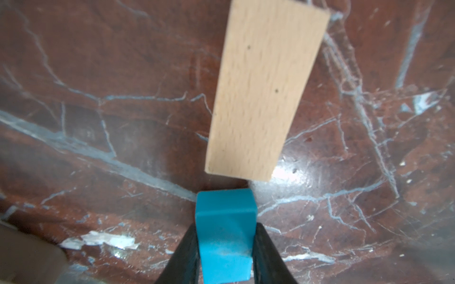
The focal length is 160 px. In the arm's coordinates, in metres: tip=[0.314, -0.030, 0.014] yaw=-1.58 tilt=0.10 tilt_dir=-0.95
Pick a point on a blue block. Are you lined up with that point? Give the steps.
Blue block: at (226, 209)
Where the gripper would land: (226, 231)
Error right in the image ≈ 0.000 m
Error up in the image ≈ 0.026 m
Image right, in the arm's axes = (cos(yaw), sin(yaw)) = (cos(-1.58), sin(-1.58)) = (-0.009, -1.000)
Image up, in the arm's axes = (-sin(yaw), cos(yaw)) = (1.000, -0.009)
Move = error right × image right + error up × image up = 0.000 × (-0.009, -1.000) + 0.026 × (1.000, -0.009) = (0.026, 0.000) m
Target = tip + move = (0.314, -0.030) + (0.026, 0.000) = (0.340, -0.030) m
Distance to move = √(0.026² + 0.000²) = 0.026 m
Lined up (within 0.02 m)? 0.026 ≥ 0.02, so no
